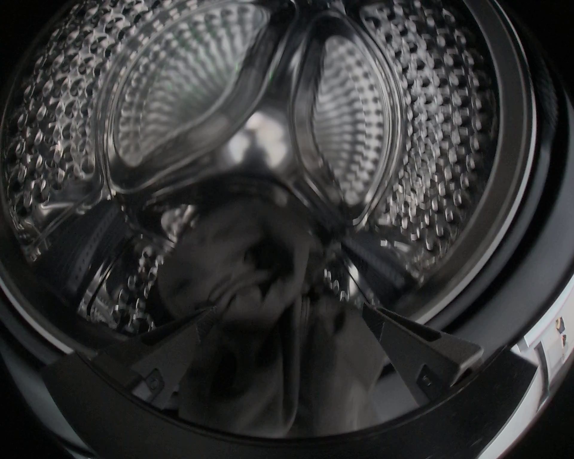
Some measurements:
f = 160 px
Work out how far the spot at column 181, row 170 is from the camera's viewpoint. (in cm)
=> 17.8 cm
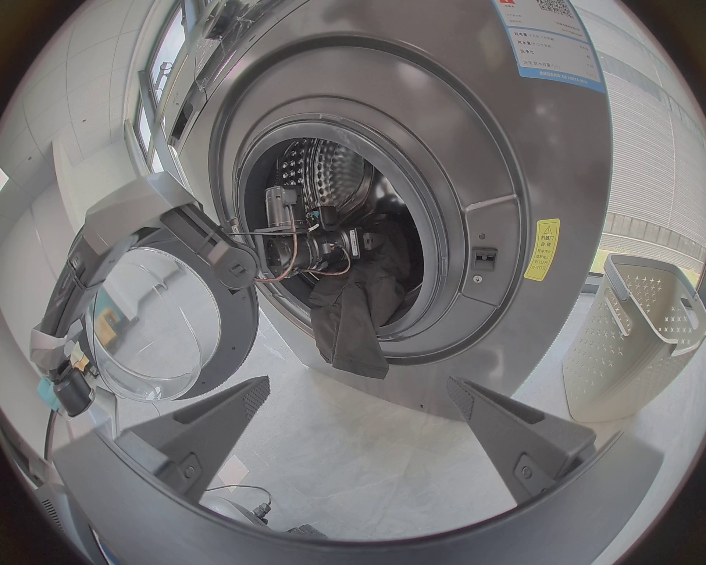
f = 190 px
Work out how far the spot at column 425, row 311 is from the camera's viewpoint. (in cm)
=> 21.5 cm
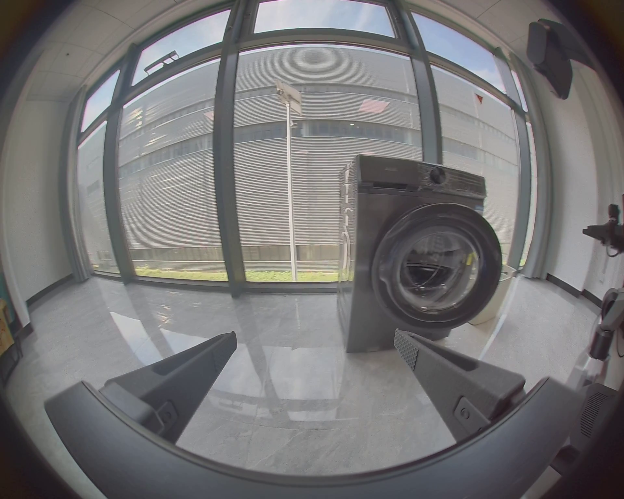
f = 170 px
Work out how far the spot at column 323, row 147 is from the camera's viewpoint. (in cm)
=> 103.6 cm
